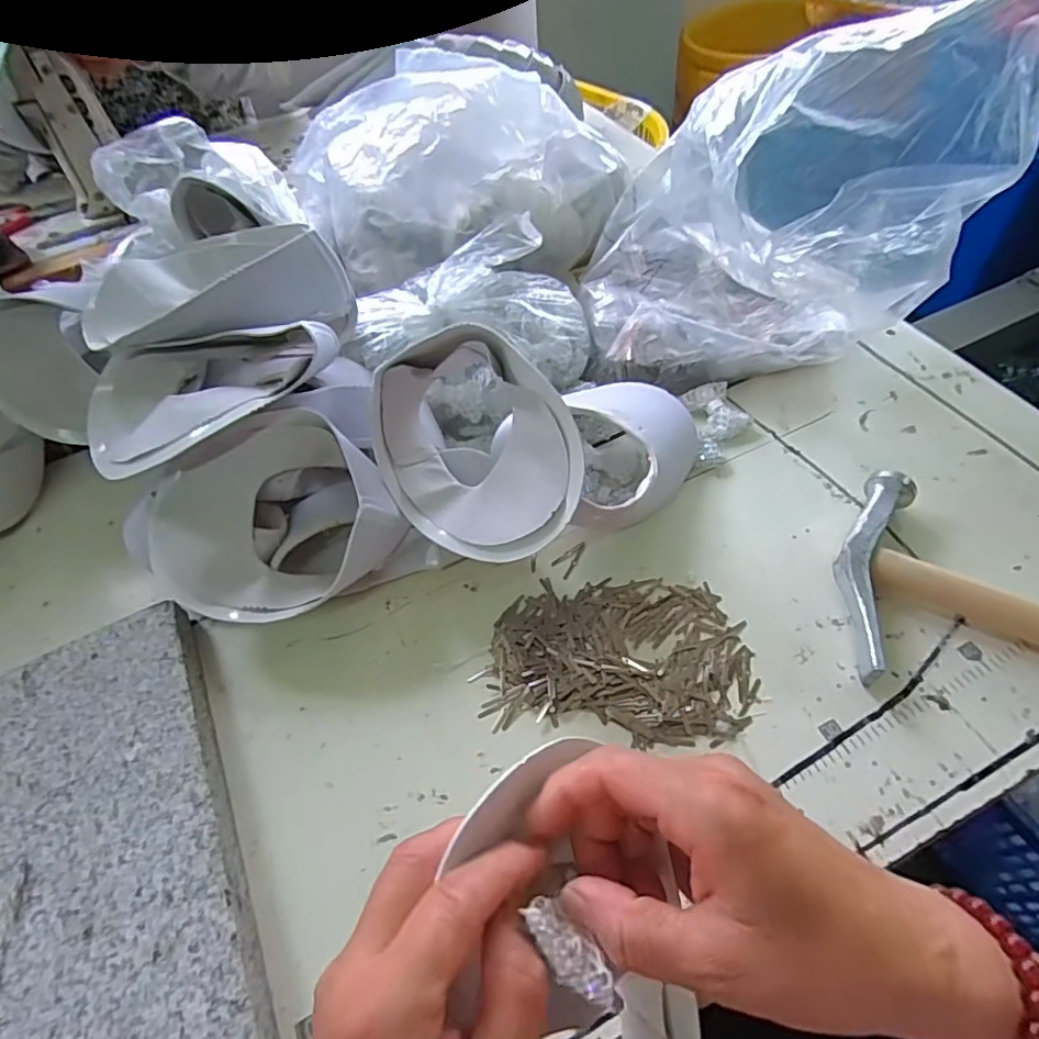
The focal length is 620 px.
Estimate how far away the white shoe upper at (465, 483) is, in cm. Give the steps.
Edge pixels: (477, 324), (478, 561)
Real span ~ 15.0 cm
Apparent span = sqrt((478 - 477)**2 + (561 - 324)**2) = 237 px
Distance from the camera = focal length * real span / apparent span = 620 * 15.0 / 237 = 39.2 cm
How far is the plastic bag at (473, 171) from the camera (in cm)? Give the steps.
Edge pixels: (287, 173), (630, 173)
Real span ~ 31.6 cm
Apparent span = 630 - 287 = 343 px
Distance from the camera = focal length * real span / apparent span = 620 * 31.6 / 343 = 57.1 cm
